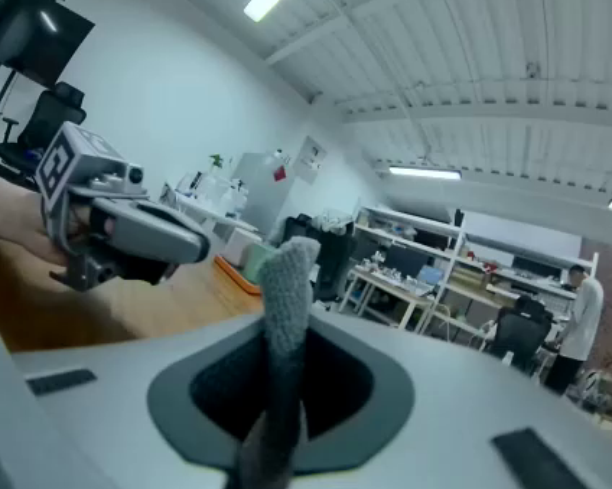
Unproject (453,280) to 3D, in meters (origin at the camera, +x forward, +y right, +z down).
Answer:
(2.778, 2.028, 0.564)

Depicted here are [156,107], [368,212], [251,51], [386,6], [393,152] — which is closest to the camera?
[386,6]

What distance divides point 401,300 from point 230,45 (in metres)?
4.461

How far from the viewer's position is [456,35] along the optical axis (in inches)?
43.98

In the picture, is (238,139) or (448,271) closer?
(238,139)

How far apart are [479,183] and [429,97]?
5.983 ft

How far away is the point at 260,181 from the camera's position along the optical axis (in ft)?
7.535

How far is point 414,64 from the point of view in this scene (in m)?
1.633

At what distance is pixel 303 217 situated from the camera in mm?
3012

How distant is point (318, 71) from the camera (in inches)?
89.09

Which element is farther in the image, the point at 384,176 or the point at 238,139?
the point at 384,176

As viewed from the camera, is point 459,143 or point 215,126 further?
point 459,143

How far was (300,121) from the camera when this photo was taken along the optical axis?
108.21 inches

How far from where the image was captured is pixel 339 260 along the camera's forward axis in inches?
80.24

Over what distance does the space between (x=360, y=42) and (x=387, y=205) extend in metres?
3.416

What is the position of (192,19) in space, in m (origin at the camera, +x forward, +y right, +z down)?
(1.444, -1.285, -2.504)

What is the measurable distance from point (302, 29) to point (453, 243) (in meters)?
3.938

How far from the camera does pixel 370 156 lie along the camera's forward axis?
3.816 m

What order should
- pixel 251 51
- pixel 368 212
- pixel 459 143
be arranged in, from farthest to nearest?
pixel 368 212 → pixel 459 143 → pixel 251 51

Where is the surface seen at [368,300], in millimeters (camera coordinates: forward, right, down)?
(3728, 1065, 976)

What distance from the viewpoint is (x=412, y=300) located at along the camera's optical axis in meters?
2.283

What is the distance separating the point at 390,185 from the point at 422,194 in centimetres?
66.2

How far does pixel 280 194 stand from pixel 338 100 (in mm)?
1722
